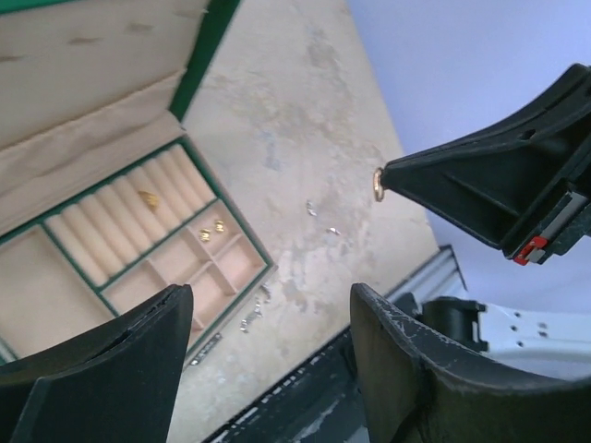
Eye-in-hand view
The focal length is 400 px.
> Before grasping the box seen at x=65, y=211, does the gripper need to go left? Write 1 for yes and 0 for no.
1
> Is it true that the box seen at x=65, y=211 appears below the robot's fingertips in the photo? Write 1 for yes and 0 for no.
0
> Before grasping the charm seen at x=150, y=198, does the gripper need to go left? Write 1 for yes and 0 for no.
1
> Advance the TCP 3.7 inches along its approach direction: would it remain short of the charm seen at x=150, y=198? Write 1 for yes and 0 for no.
1
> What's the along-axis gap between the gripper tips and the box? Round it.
5 inches
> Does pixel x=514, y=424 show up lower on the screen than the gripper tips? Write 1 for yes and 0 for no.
1
